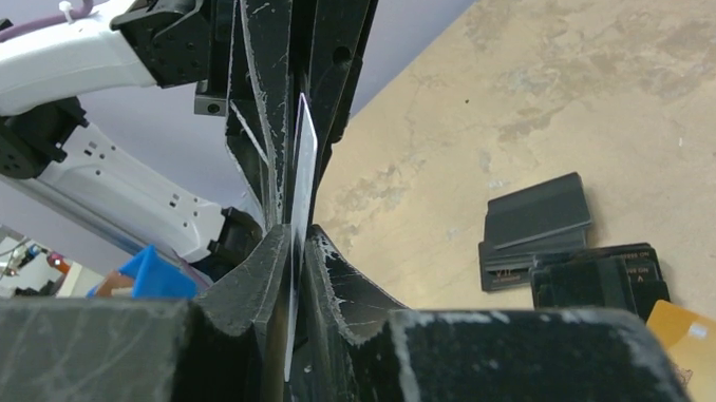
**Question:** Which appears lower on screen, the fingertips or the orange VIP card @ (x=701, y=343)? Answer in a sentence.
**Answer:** In the picture, the orange VIP card @ (x=701, y=343) appears lower than the fingertips.

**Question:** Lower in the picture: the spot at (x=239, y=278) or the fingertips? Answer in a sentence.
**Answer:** In the picture, the spot at (x=239, y=278) appears lower than the fingertips.

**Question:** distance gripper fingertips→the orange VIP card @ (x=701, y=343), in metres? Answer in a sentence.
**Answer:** The distance separating the orange VIP card @ (x=701, y=343) from the fingertips is 0.304 metres.

